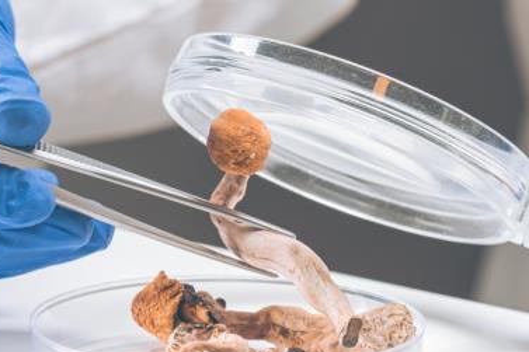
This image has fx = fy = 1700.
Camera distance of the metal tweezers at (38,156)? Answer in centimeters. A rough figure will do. 40
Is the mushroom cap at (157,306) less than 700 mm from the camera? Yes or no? Yes.
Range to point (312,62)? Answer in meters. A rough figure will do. 0.40
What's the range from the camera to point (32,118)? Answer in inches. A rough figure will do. 16
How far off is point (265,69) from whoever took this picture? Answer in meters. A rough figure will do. 0.41
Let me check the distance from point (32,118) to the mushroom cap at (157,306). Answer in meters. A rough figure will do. 0.05
